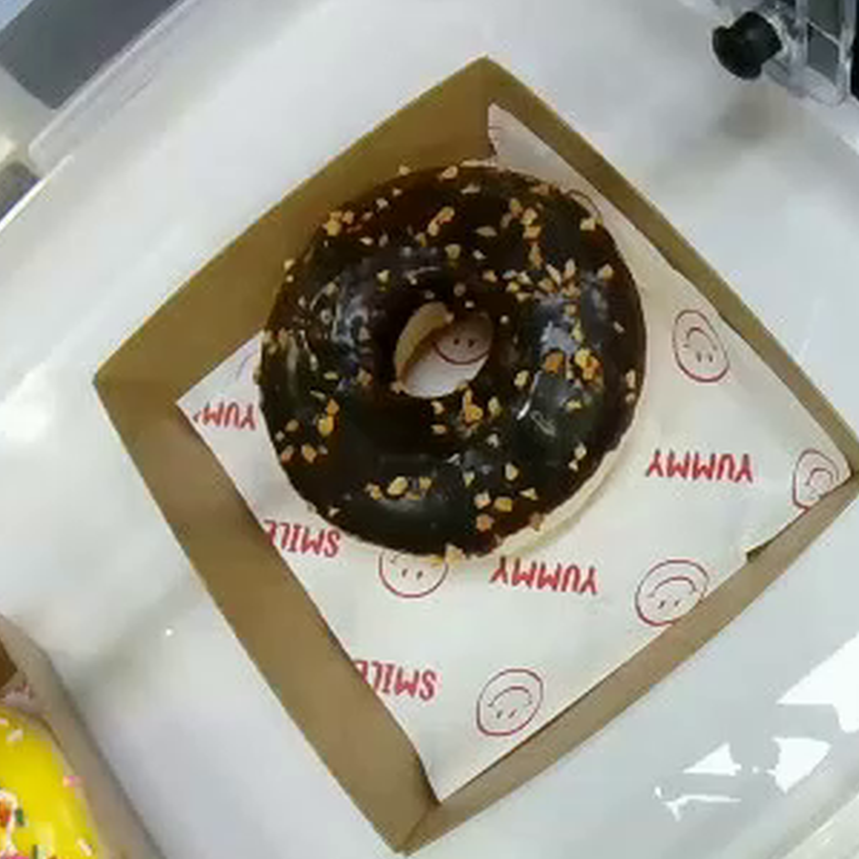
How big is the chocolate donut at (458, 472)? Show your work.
True size ≈ 9.0 cm
Edge pixels: (390, 548), (516, 172)
Size in the image = √((516 − 390)² + (548 − 172)²) = 397 px
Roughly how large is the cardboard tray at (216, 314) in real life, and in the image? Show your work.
True size ≈ 14.6 cm
Edge pixels: (267, 212), (656, 681)
Size in the image = √((656 − 267)² + (681 − 212)²) = 609 px
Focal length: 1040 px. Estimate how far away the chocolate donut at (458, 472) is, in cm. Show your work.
Depth = focal length × true size / size in the image = 1040 × 9.0 / 397 = 23.6 cm
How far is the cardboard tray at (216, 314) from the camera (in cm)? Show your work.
Depth = focal length × true size / size in the image = 1040 × 14.6 / 609 = 24.9 cm
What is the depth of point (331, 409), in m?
0.23
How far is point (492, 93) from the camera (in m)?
0.24
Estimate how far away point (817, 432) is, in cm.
23.9
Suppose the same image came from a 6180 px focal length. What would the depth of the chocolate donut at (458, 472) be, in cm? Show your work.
Depth = focal length × true size / size in the image = 6180 × 9.0 / 397 = 140.1 cm
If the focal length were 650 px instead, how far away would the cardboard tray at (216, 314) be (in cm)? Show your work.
Depth = focal length × true size / size in the image = 650 × 14.6 / 609 = 15.6 cm
